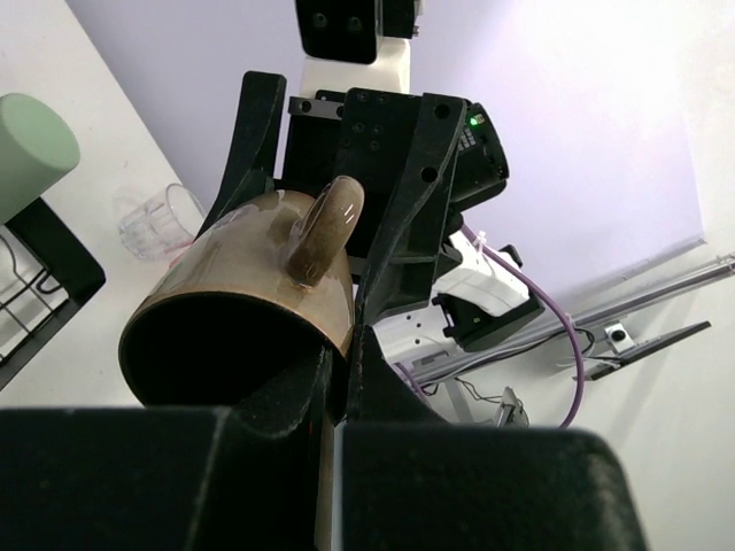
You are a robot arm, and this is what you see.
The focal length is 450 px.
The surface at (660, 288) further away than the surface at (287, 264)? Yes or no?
yes
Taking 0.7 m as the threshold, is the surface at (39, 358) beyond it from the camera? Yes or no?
no
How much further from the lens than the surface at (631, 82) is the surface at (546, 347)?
approx. 0.199 m
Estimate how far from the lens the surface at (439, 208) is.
approx. 0.218 m
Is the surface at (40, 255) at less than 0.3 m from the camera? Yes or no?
no
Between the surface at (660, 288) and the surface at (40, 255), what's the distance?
approx. 1.000 m
